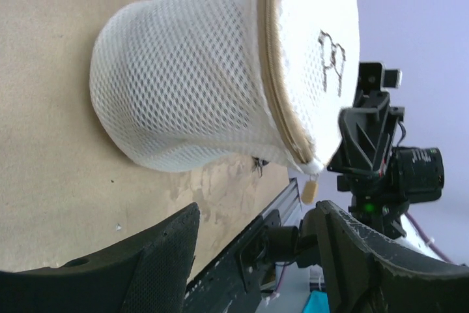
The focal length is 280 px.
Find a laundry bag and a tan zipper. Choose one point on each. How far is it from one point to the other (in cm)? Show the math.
Laundry bag: at (223, 75), depth ≈ 16.4 cm
Tan zipper: at (292, 133), depth ≈ 16.2 cm
Offset across the image ≈ 5.3 cm
Depth offset = 16.4 - 16.2 = 0.2 cm
Distance = sqrt(offset across the image^2 + depth offset^2) = sqrt(5.3^2 + 0.2^2) = 5.3 cm
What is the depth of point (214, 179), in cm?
39.7
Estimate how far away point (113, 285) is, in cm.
6.7
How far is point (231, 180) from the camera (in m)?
0.445
